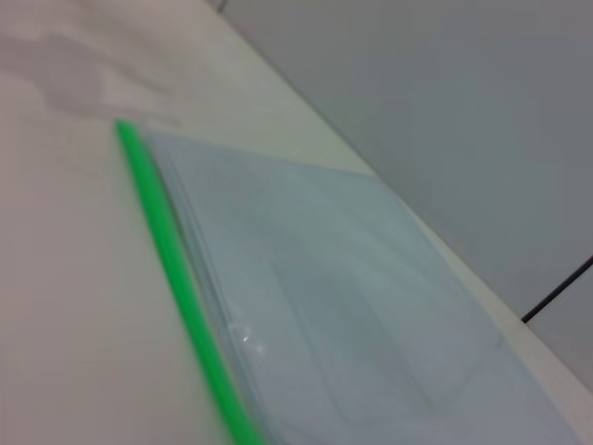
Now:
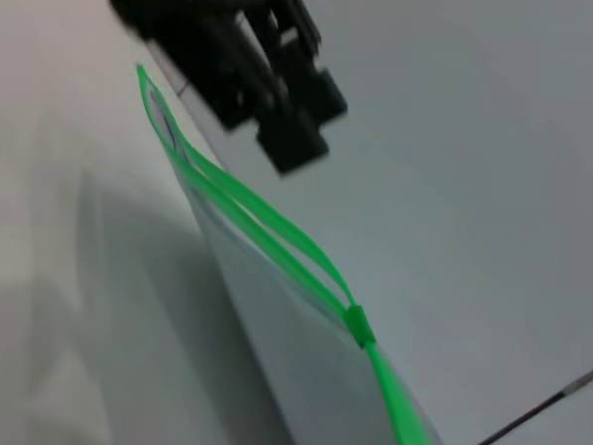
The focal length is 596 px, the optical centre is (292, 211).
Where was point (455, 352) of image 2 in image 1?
[534, 196]
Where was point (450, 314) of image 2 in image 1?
[523, 160]
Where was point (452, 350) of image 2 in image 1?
[531, 195]
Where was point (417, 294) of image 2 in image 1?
[487, 149]
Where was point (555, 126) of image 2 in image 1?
out of view
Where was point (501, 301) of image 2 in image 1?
[573, 134]
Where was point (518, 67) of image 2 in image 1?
out of view
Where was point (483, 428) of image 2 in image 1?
[574, 261]
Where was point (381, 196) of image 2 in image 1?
[434, 62]
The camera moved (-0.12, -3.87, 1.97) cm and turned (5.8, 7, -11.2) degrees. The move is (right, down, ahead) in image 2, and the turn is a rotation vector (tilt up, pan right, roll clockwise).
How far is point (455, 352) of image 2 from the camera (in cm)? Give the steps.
Match in image 1: (534, 196)
Lens distortion: small
With the camera's turn undone = (534, 196) rotated by (-5.8, -7, 11.2) degrees = (447, 294)
Shift in y = 294 − 352 = -58 px
Pixels from centre = 294 − 211 = 83 px
Depth = (focal length × move down − pixels from centre × move ahead) ÷ shift = (596 × (-3.87) − 83 × 1.97) ÷ (-58) = (-2306.52 − 163.51) ÷ (-58) = -2470.03 ÷ (-58) = 42.6 cm
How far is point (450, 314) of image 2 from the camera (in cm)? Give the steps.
Match in image 1: (523, 160)
Lens distortion: small
With the camera's turn undone = (523, 160) rotated by (-5.8, -7, 11.2) degrees = (442, 258)
Shift in y = 258 − 314 = -56 px
Pixels from centre = 258 − 211 = 47 px
Depth = (focal length × move down − pixels from centre × move ahead) ÷ shift = (596 × (-3.87) − 47 × 1.97) ÷ (-56) = (-2306.52 − 92.59) ÷ (-56) = -2399.11 ÷ (-56) = 42.8 cm
